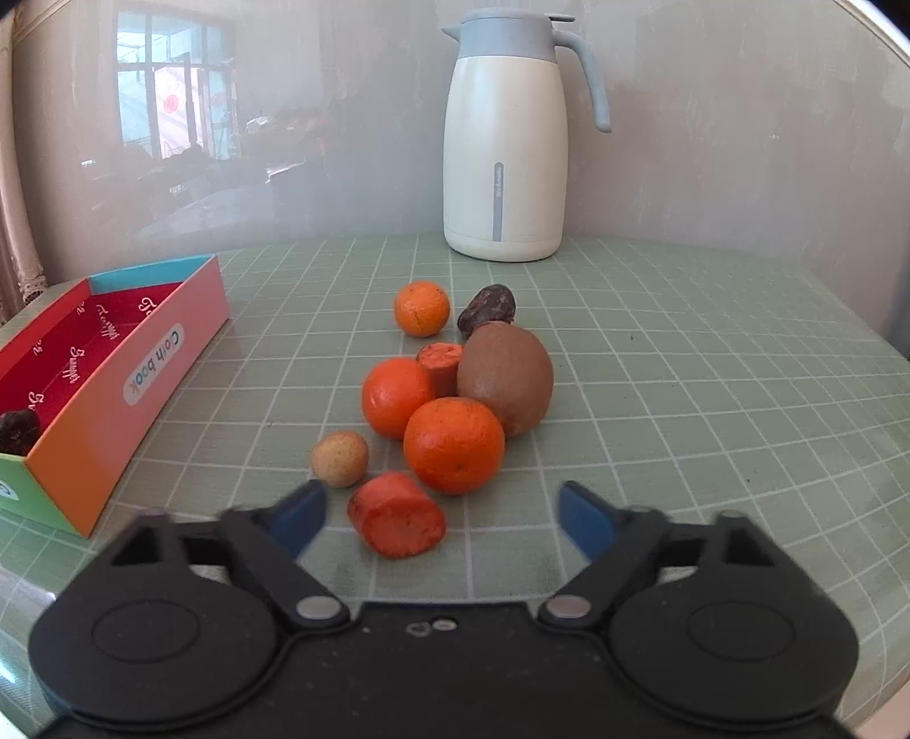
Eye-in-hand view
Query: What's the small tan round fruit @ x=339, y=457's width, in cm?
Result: 3
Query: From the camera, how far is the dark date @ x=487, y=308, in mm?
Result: 271
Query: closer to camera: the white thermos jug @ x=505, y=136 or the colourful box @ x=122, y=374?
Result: colourful box
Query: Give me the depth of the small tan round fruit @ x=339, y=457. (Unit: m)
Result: 0.18
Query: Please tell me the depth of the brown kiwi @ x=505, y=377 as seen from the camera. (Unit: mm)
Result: 194
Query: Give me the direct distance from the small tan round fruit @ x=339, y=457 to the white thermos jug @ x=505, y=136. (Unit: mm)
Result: 325
